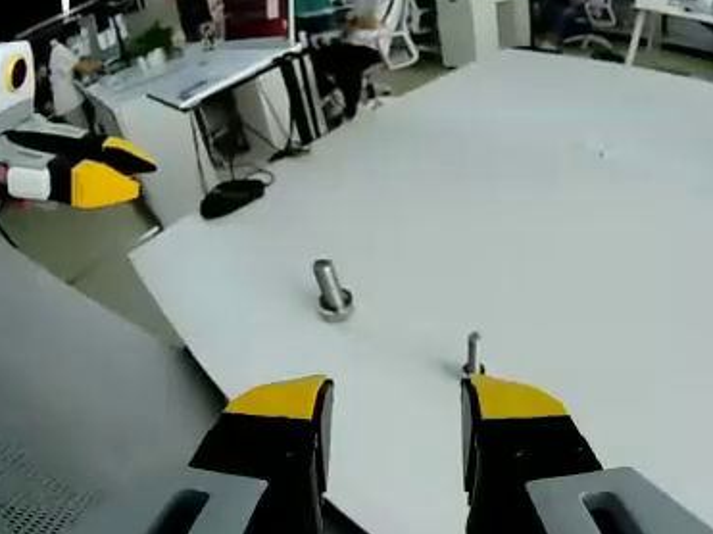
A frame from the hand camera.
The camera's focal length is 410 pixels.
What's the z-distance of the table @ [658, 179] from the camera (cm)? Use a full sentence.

The table @ [658, 179] sits 45.7 cm from the camera.

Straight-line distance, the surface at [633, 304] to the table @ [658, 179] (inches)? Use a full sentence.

The straight-line distance between the surface at [633, 304] and the table @ [658, 179] is 10.3 in.

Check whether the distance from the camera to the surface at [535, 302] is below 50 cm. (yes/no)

Yes.

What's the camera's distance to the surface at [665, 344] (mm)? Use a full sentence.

The estimated depth of the surface at [665, 344] from the camera is 286 mm.

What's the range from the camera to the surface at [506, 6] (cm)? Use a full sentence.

The surface at [506, 6] lies at roughly 312.8 cm from the camera.

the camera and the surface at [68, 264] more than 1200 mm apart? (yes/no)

Yes.

